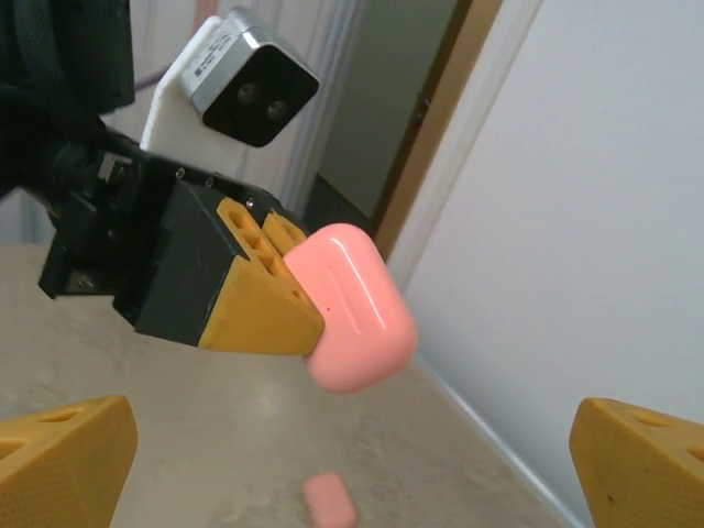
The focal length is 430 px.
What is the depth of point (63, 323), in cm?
53.5
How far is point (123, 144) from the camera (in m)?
0.18
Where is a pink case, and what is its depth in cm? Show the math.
Location: (367, 341)
Edges: (308, 238), (379, 380)
Apparent size = √((379 − 308)² + (380 − 238)²) = 159 px
True size ≈ 5.8 cm
Depth = focal length × true size / apparent size = 430 × 5.8 / 159 = 15.7 cm
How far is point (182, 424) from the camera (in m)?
0.48
